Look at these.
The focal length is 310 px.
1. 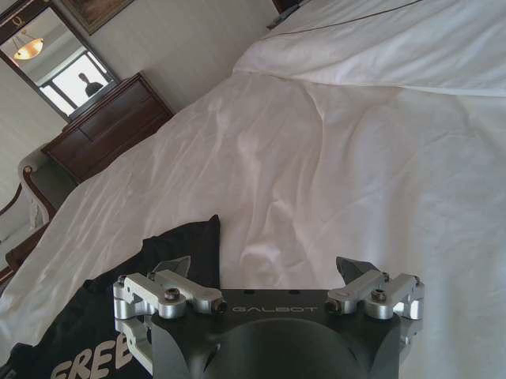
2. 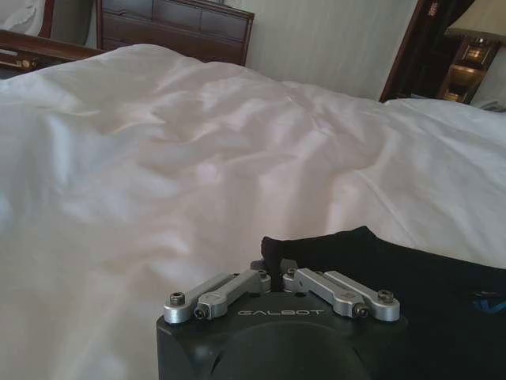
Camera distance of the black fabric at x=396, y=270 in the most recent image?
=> That's 244 millimetres.
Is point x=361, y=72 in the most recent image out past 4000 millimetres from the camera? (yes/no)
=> No
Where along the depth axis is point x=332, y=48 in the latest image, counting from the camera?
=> Maybe 3045 millimetres.
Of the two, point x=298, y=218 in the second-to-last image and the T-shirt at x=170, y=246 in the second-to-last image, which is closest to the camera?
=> Point x=298, y=218 in the second-to-last image is closer.
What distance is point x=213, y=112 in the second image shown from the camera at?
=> Close to 531 millimetres.
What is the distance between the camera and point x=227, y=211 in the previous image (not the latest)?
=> Around 588 millimetres.
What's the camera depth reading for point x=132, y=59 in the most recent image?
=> Looks like 768 millimetres.
